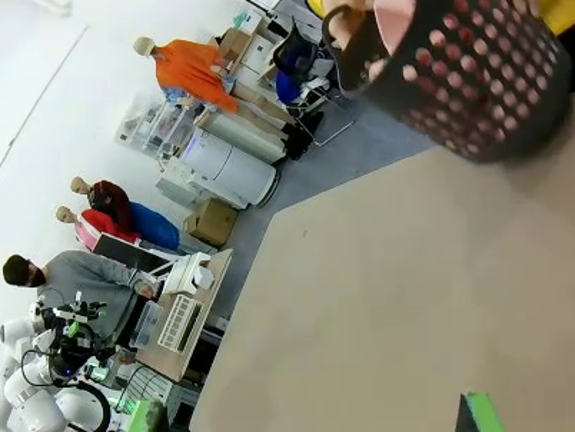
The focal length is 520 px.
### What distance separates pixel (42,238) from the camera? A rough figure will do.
4.24 m

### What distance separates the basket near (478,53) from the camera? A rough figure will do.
0.49 m

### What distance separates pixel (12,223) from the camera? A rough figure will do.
4.12 m

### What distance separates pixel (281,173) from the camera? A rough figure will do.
4.72 m

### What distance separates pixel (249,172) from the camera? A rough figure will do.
4.73 m

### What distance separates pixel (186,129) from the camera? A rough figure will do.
4.75 m

